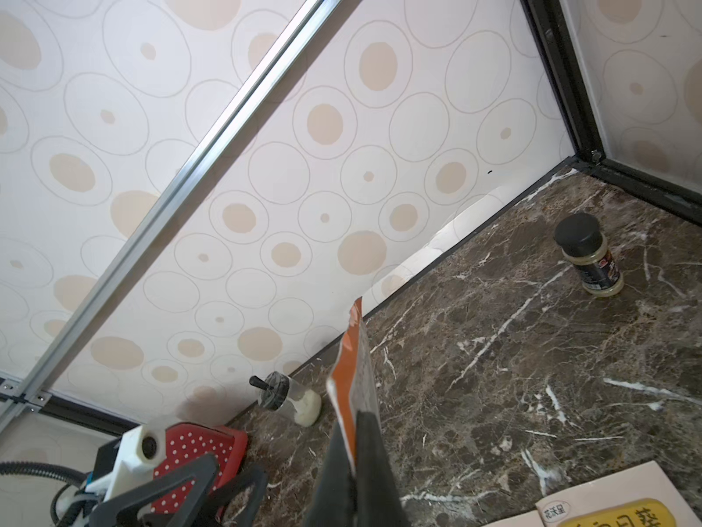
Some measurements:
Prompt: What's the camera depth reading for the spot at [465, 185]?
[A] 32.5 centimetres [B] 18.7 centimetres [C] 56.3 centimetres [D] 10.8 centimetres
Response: [C] 56.3 centimetres

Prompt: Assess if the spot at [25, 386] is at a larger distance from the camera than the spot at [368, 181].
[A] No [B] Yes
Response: [B] Yes

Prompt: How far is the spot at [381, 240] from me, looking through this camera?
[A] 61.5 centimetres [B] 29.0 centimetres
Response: [A] 61.5 centimetres

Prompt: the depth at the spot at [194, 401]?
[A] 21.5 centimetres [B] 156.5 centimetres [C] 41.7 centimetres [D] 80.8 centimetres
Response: [D] 80.8 centimetres

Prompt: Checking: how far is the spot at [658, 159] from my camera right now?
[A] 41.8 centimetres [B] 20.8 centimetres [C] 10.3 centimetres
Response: [A] 41.8 centimetres

